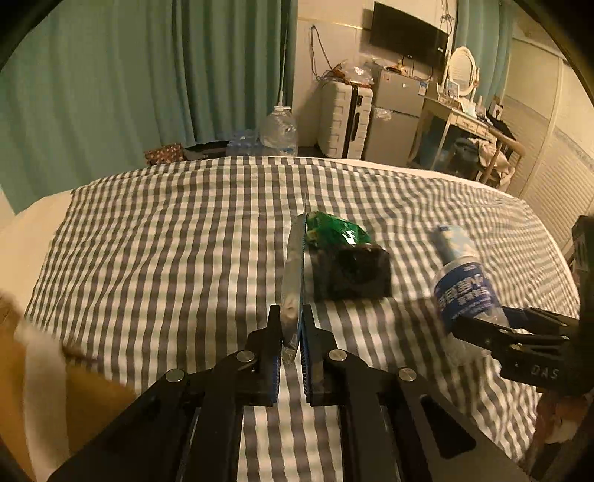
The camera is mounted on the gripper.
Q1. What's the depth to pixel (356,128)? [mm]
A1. 1330 mm

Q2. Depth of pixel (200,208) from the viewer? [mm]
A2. 265 mm

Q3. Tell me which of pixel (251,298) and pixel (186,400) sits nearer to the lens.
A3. Pixel (186,400)

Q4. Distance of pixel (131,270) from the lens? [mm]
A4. 207 mm

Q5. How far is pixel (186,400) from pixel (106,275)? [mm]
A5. 229 mm

